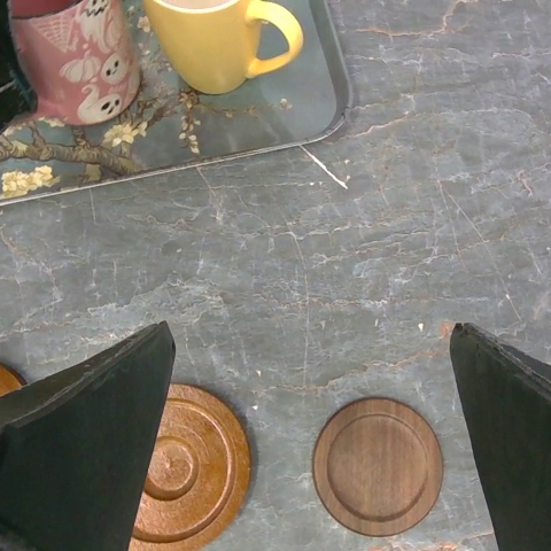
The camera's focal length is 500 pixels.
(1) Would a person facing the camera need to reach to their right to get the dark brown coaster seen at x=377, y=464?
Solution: No.
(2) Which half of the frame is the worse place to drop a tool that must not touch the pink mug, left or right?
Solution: Left.
